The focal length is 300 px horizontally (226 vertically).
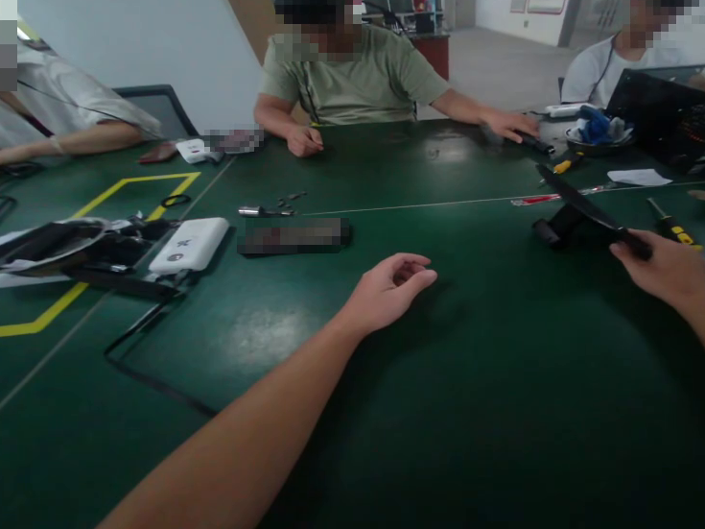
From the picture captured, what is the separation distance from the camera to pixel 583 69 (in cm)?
92.8

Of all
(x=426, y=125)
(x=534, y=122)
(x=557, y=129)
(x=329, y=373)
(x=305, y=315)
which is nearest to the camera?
(x=329, y=373)

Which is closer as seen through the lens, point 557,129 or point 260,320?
point 260,320

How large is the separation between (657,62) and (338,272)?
162.7 centimetres

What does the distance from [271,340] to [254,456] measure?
0.527 feet

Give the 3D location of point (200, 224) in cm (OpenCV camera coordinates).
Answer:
(-25.7, -9.6, 62.2)

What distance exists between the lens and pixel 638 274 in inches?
11.78

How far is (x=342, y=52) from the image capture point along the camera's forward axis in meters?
0.863

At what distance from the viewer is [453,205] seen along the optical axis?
1.802 ft

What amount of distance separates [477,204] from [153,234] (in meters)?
0.624

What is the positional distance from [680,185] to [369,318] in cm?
72.3

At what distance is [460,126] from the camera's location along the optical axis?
88.7 centimetres

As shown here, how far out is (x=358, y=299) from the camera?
0.343 meters

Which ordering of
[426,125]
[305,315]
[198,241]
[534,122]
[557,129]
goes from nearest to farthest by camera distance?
[305,315] → [198,241] → [534,122] → [557,129] → [426,125]

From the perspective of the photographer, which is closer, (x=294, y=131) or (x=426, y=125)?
(x=294, y=131)

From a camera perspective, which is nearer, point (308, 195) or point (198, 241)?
point (198, 241)

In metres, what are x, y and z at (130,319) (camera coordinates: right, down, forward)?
(-0.278, 0.094, 0.497)

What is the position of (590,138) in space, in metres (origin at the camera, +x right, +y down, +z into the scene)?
(0.549, -0.397, 0.561)

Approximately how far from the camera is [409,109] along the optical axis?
1.055 m

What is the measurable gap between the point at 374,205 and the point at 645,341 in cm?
52.8

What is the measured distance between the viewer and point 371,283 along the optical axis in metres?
0.350

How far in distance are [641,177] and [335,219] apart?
66.5cm

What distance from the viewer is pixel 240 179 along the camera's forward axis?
0.820m
